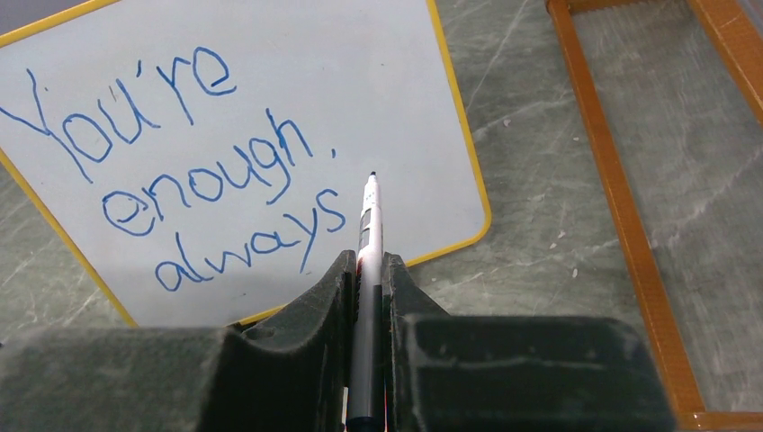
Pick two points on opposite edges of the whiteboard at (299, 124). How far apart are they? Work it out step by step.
Real size: about 34.9 cm
Edge pixels: (31, 197), (454, 82)
Size in pixels = sqrt((454 - 31)^2 + (197 - 82)^2) = 438 px
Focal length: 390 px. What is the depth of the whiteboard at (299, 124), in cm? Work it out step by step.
Distance = focal length * real size / size in pixels = 390 * 34.9 / 438 = 31.1 cm
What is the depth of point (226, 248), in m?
0.342
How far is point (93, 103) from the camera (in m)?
0.288
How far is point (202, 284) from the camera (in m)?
0.353
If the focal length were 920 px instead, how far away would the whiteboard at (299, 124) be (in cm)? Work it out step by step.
Distance = focal length * real size / size in pixels = 920 * 34.9 / 438 = 73.3 cm
